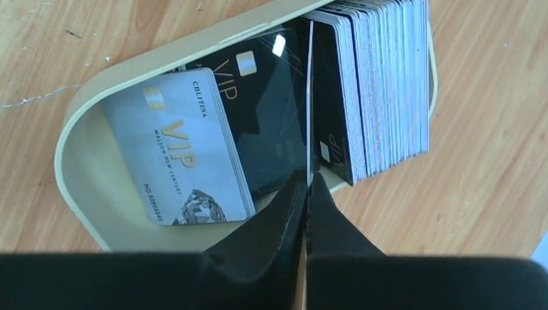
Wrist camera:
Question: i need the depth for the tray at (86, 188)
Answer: 20.9 centimeters

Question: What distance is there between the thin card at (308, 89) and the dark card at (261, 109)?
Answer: 2.6 centimeters

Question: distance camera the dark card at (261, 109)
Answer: 21.6 centimeters

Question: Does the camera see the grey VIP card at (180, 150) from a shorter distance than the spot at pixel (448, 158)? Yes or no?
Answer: yes

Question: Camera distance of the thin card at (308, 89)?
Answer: 21.5 centimeters

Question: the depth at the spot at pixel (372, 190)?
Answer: 30.8 centimeters

